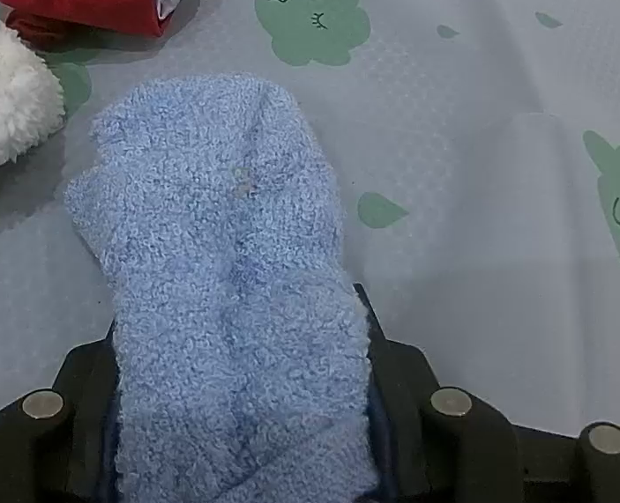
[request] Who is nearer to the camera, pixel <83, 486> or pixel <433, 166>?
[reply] pixel <83, 486>
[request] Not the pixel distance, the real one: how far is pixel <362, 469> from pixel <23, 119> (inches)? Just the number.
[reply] 4
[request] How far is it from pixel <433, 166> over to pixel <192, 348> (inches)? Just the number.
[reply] 4
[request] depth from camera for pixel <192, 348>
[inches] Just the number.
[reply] 3
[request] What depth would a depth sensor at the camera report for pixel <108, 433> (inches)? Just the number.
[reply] 3
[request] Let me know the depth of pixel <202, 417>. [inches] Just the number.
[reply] 3
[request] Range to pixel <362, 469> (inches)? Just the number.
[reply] 3
